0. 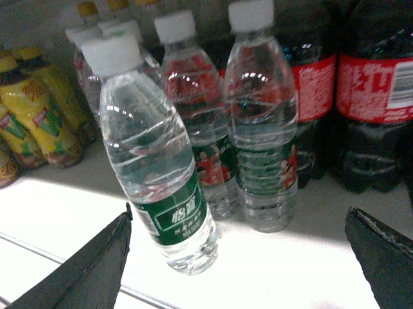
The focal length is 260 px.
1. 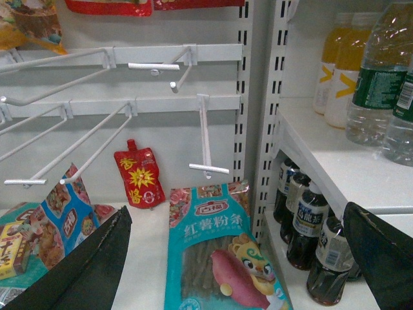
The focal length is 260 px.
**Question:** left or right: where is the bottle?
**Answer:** right

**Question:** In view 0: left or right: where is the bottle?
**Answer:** left

